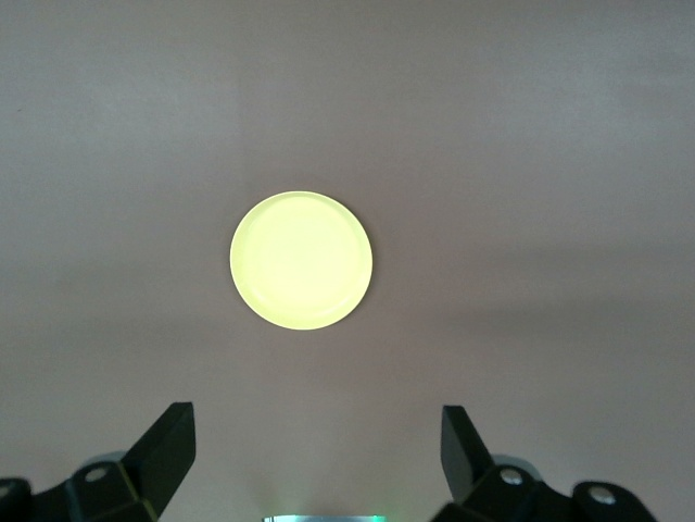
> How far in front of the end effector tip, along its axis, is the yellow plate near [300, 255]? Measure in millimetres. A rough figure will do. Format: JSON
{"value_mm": 401}
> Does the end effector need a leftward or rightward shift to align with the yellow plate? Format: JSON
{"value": "left"}
